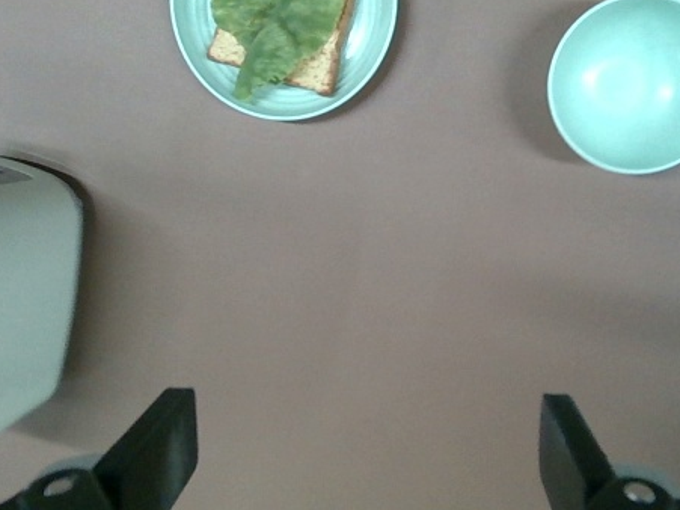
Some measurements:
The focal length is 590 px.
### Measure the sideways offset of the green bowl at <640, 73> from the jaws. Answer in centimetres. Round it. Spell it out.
right: twenty centimetres

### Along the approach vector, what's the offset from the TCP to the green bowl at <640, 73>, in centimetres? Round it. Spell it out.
thirty-three centimetres

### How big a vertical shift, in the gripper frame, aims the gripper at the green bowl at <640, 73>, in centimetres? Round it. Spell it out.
up: fourteen centimetres

